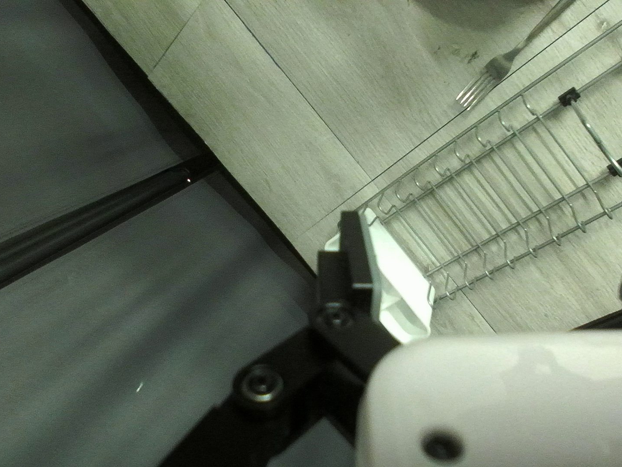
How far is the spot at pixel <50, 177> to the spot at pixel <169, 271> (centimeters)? 17.6 centimetres
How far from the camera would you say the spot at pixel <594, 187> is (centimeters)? 50.3 centimetres
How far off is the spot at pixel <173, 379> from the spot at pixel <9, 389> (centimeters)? 15.0 centimetres
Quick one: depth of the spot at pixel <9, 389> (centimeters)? 39.8 centimetres
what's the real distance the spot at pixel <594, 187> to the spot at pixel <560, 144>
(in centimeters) 6.0 centimetres
